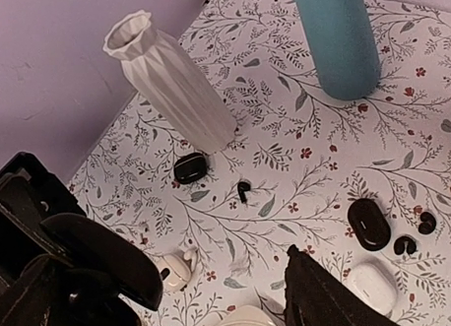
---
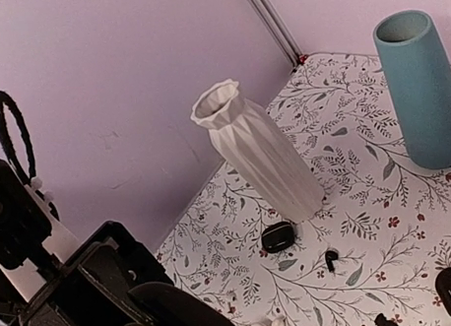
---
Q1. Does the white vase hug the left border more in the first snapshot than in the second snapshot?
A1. yes

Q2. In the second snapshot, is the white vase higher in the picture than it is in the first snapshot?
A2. no

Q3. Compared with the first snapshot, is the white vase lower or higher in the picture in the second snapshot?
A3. lower

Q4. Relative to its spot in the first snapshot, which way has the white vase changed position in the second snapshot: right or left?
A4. right

